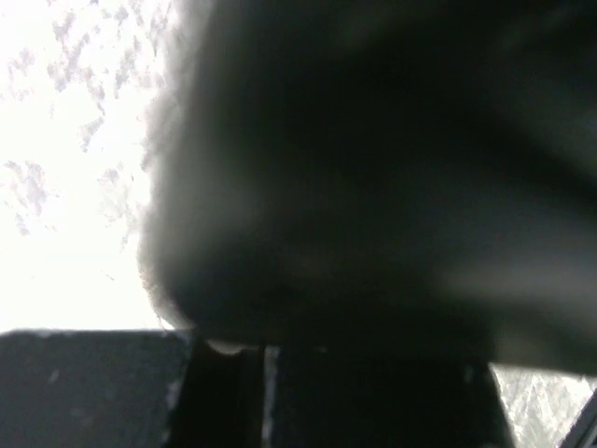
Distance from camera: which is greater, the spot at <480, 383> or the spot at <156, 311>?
spot at <156, 311>
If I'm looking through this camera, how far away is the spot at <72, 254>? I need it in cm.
15.1
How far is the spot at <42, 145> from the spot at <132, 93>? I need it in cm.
4.3
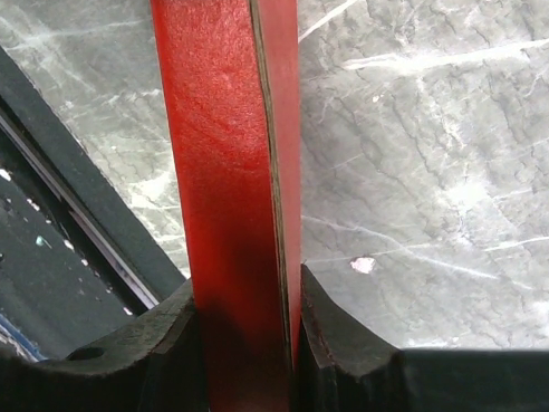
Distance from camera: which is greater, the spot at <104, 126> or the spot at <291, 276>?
spot at <104, 126>
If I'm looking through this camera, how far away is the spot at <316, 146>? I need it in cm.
16.7
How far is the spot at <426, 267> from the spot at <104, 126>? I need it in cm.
14.3
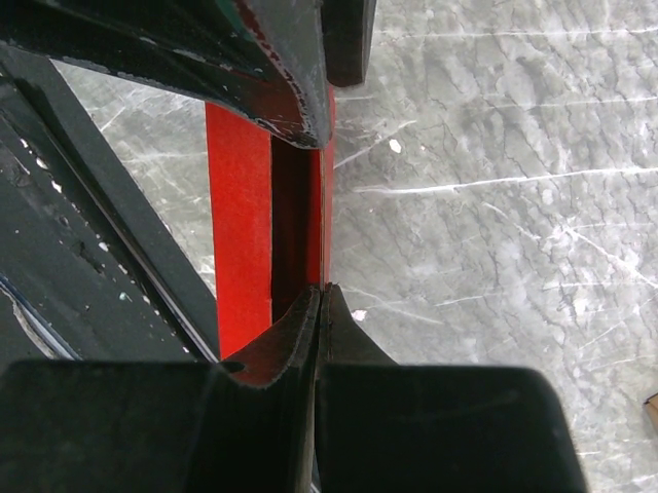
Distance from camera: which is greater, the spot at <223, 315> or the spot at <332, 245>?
spot at <332, 245>
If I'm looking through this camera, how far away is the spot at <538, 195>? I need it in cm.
23.8
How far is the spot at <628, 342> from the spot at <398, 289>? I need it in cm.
17.9
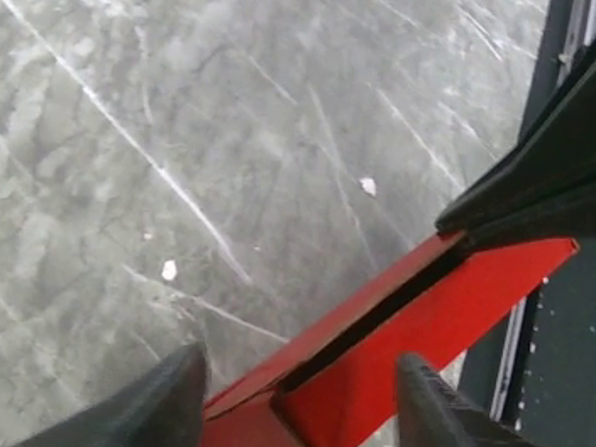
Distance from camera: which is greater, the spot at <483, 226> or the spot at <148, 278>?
spot at <148, 278>
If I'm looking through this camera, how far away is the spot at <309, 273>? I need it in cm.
27.6
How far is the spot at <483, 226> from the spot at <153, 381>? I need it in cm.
9.6
